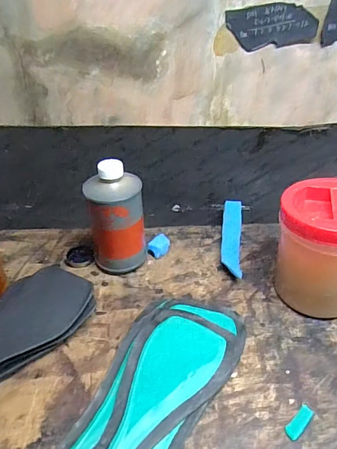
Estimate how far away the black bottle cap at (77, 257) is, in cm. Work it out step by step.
Endpoints: (65, 258), (93, 258)
Actual size ≈ 4.2 cm
Size in pixels = 93 - 65 = 28 px
Focal length ≈ 400 px
Distance from the camera = focal length × actual size / size in pixels = 400 × 4.2 / 28 = 60.0 cm
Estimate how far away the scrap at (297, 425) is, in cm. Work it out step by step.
Endpoints: (310, 408), (287, 437)
Actual size ≈ 3.6 cm
Size in pixels = √((310 - 287)² + (437 - 408)²) = 37 px
Distance from the camera = focal length × actual size / size in pixels = 400 × 3.6 / 37 = 38.9 cm
